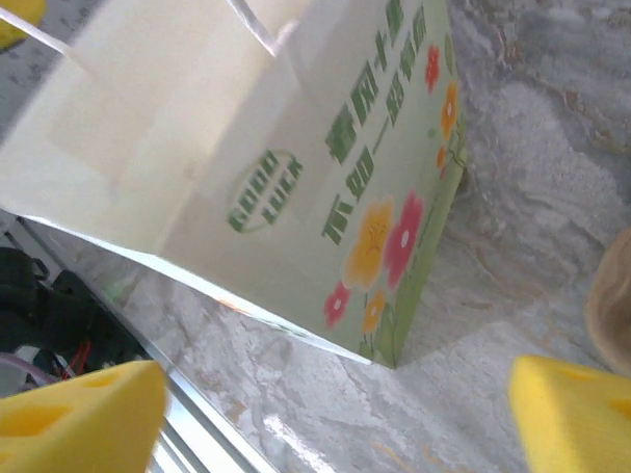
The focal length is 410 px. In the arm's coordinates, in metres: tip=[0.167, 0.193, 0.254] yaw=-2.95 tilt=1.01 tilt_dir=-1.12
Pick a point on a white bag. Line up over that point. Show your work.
White bag: pixel (243, 171)
Going straight down, the gripper lands at: (473, 426)
Error right in the picture: about -0.026 m
Error up in the picture: about 0.061 m
Picture right, in the arm's axes = (cos(yaw), sin(yaw)) = (cos(-2.95), sin(-2.95)) = (-0.982, -0.190)
Picture up, in the arm's axes = (-sin(yaw), cos(yaw)) = (0.190, -0.982)
Move = error right * picture right + error up * picture up = -0.026 * (-0.982, -0.190) + 0.061 * (0.190, -0.982) = (0.037, -0.055) m
New position = tip + move = (0.167, 0.193) + (0.037, -0.055) = (0.204, 0.138) m
Distance to move = sqrt(0.037^2 + (-0.055)^2) = 0.066 m
Lined up to begin with (within 0.02 m)? 0.066 >= 0.02, so no
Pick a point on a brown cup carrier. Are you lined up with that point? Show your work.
Brown cup carrier: pixel (625, 309)
Going straight down, the gripper lands at: (473, 426)
Error right in the picture: about 0.108 m
Error up in the picture: about 0.059 m
Picture right, in the arm's axes = (cos(yaw), sin(yaw)) = (cos(-2.95), sin(-2.95)) = (-0.982, -0.190)
Picture up, in the arm's axes = (-sin(yaw), cos(yaw)) = (0.190, -0.982)
Move = error right * picture right + error up * picture up = 0.108 * (-0.982, -0.190) + 0.059 * (0.190, -0.982) = (-0.095, -0.078) m
New position = tip + move = (0.167, 0.193) + (-0.095, -0.078) = (0.072, 0.115) m
Distance to move = sqrt((-0.095)^2 + (-0.078)^2) = 0.123 m
Lined up (within 0.02 m)? 0.123 >= 0.02, so no
